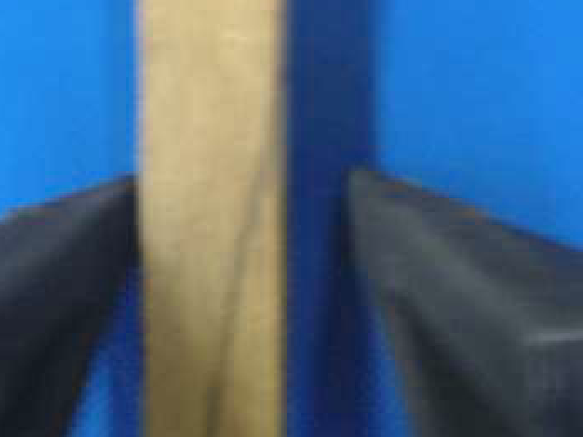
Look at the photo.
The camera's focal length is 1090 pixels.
[request] Next, the distance between the handle @ (212,76) and the spot at pixel (499,19).
[A] 4.5 cm
[B] 2.7 cm
[C] 12.2 cm
[D] 7.4 cm
[reply] [A]
[request] What is the distance between the camera and the handle @ (212,76)?
[A] 23.8 cm
[B] 14.1 cm
[reply] [B]
[request] Give the depth of the spot at pixel (236,26) relative to the camera.
[A] 25.9 cm
[B] 7.6 cm
[C] 14.1 cm
[D] 47.7 cm
[reply] [C]
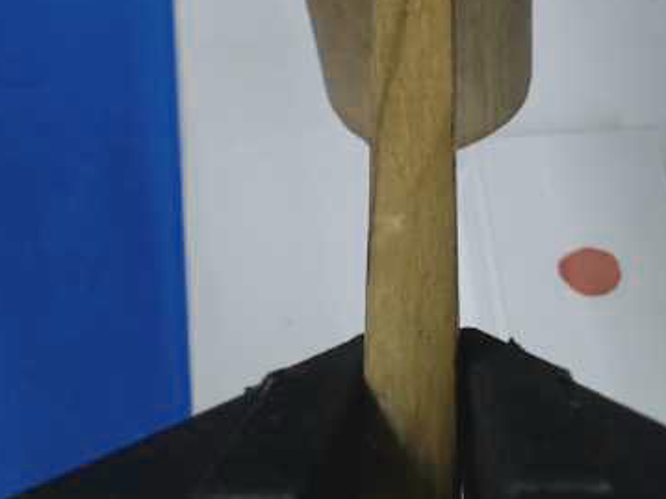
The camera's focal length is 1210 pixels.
[request] Next, the distance between the handle @ (412,212) and the spot at pixel (173,449).
[A] 4.8 cm
[B] 3.0 cm
[reply] [A]
[request] What is the distance between the camera and the handle @ (412,212)?
[A] 13.5 cm
[B] 25.4 cm
[C] 48.1 cm
[D] 90.8 cm
[reply] [A]
[request] Give the depth of the spot at pixel (386,355) relative to the camera.
[A] 27.0 cm
[B] 12.9 cm
[reply] [B]
